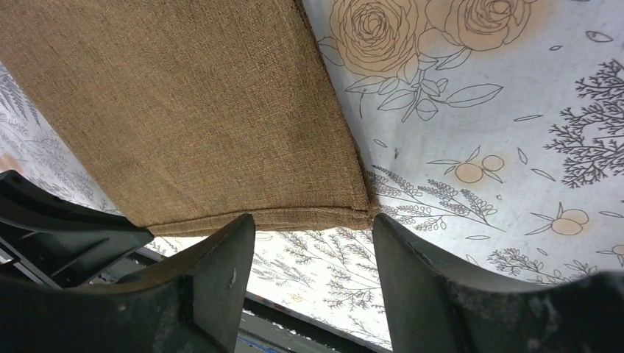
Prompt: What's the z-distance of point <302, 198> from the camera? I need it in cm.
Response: 19.5 centimeters

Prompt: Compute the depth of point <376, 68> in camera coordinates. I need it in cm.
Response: 13.8 centimeters

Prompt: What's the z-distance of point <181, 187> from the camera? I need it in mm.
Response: 243 millimeters

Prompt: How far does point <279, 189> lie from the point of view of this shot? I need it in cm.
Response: 20.0 centimeters

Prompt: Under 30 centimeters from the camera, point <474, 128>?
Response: yes

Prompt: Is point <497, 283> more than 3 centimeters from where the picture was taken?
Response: yes

